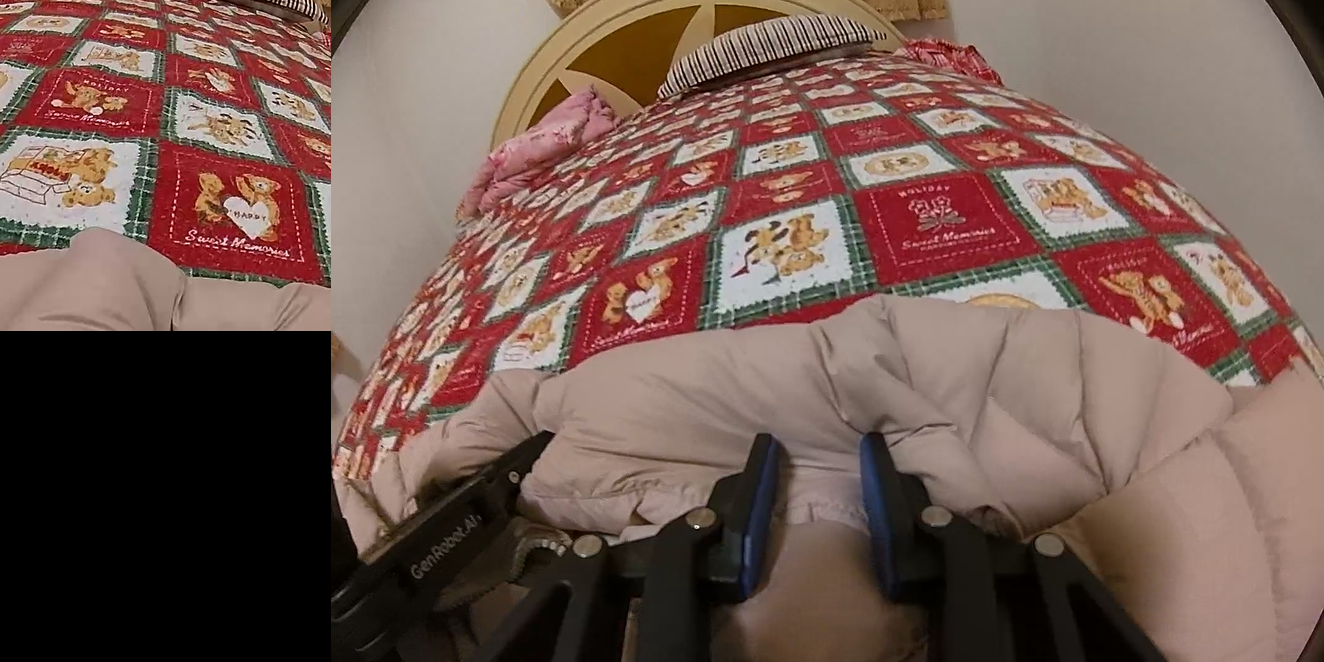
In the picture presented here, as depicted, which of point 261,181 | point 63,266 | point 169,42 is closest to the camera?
point 63,266

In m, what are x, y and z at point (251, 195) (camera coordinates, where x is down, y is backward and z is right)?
(0.016, -0.206, 0.048)

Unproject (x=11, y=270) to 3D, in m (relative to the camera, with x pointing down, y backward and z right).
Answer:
(0.031, -0.106, -0.049)

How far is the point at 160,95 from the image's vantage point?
29.5 centimetres

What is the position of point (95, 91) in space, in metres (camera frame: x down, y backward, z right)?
(-0.058, -0.274, -0.052)

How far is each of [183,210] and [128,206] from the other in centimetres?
2.8

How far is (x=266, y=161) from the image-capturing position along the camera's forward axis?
25.0 centimetres

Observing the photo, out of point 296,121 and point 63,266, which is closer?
point 63,266

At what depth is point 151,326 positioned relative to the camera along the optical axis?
0.105 meters

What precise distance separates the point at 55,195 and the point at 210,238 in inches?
3.02

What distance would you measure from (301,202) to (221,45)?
33.2 centimetres

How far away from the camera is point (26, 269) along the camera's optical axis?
0.356 ft

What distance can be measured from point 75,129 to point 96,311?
151mm

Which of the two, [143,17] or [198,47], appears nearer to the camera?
[198,47]

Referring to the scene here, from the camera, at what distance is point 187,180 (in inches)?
7.92

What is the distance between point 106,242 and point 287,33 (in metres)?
0.828

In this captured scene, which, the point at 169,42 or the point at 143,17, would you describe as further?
the point at 143,17

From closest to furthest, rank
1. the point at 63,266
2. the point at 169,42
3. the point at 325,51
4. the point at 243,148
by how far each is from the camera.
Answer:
the point at 63,266 → the point at 243,148 → the point at 169,42 → the point at 325,51

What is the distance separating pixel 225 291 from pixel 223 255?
0.122 feet

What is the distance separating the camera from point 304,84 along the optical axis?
46.5 cm

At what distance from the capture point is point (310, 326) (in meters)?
0.118

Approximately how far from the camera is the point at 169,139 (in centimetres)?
23.7

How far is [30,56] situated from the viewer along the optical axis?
30.9cm
